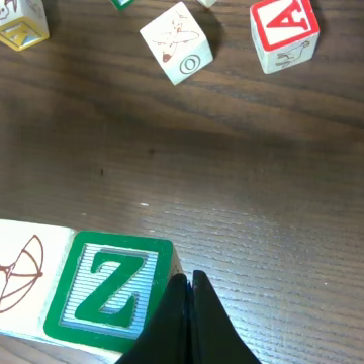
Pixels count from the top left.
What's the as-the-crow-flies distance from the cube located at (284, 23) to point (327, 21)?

4.4 cm

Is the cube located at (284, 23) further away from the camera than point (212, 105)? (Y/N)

N

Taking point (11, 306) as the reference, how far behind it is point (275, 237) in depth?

10.6 cm

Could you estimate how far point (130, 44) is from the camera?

22.6 cm

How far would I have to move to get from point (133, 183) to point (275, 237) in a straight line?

9.5 cm

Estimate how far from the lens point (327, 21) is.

19.5 cm

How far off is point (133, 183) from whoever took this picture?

21.6 cm

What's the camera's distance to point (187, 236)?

20.4 cm

